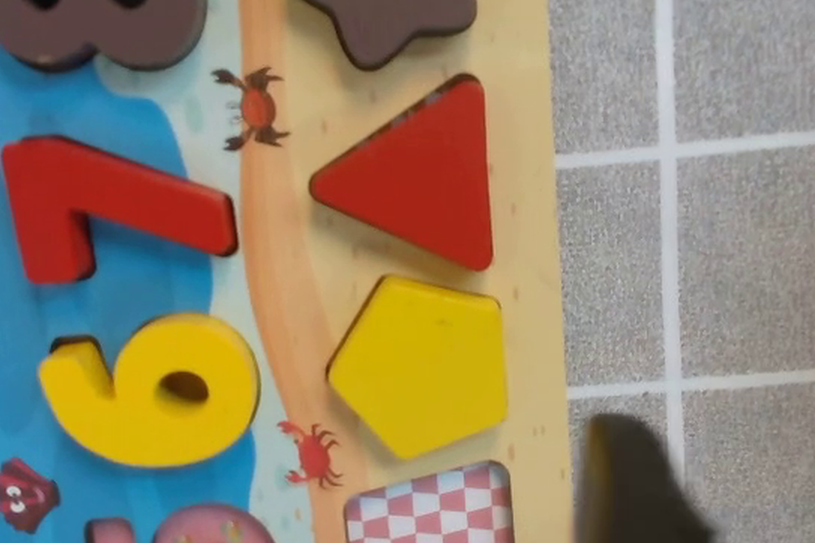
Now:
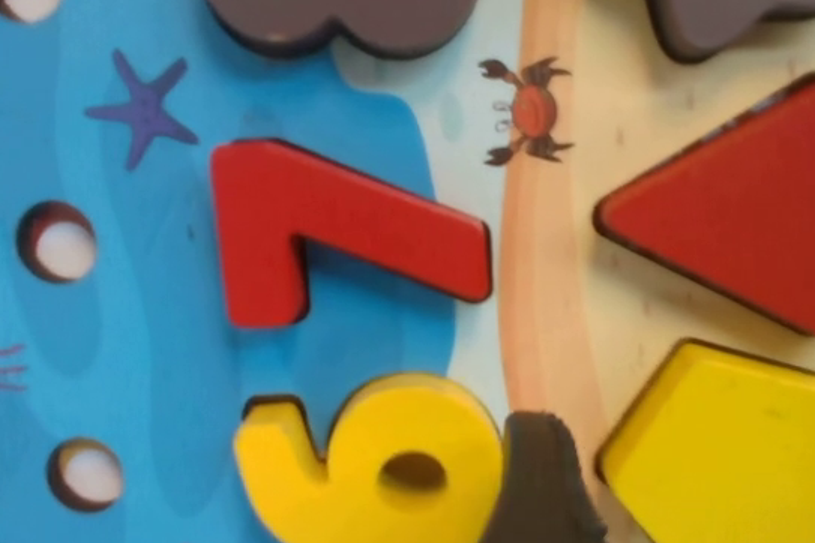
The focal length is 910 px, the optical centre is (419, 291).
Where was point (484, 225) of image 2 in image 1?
[226, 197]
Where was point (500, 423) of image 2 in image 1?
[254, 348]
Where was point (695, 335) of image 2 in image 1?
[392, 272]
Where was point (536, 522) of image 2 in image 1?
on the gripper
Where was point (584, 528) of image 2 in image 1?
on the gripper
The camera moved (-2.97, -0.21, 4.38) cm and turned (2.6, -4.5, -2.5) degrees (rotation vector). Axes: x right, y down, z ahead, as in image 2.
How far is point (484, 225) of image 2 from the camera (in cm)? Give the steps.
Match in image 1: (226, 197)
Lens distortion: small
Without the rotation = (226, 197) rotated by (-2.6, 4.5, 2.5) degrees = (303, 233)
Parallax in x = 303 − 484 = -181 px
Pixels from centre = 303 − 419 = -116 px
Depth = (focal length × move right − pixels from centre × move ahead) ÷ parallax = (910 × (-2.97) − (-116) × 4.38) ÷ (-181) = (-2702.7 − (-508.08)) ÷ (-181) = -2194.62 ÷ (-181) = 12.1 cm
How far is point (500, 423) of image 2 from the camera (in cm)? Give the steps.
Match in image 1: (254, 348)
Lens distortion: small
Without the rotation = (254, 348) rotated by (-2.6, 4.5, 2.5) degrees = (323, 383)
Parallax in x = 323 − 500 = -177 px
Pixels from centre = 323 − 419 = -96 px
Depth = (focal length × move right − pixels from centre × move ahead) ÷ parallax = (910 × (-2.97) − (-96) × 4.38) ÷ (-177) = (-2702.7 − (-420.48)) ÷ (-177) = -2282.22 ÷ (-177) = 12.9 cm
